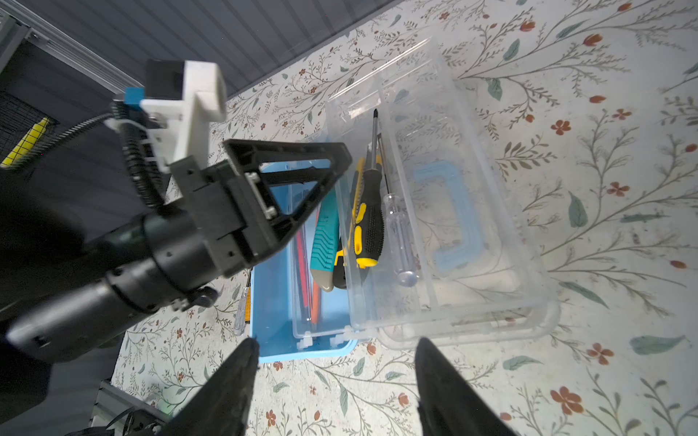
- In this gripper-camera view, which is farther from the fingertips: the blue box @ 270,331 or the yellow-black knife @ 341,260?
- the blue box
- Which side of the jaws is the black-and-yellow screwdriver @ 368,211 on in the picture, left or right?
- right
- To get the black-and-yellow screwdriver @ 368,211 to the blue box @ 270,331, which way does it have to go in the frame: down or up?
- down
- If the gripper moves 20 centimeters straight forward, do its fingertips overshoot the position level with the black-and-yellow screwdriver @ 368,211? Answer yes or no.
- yes
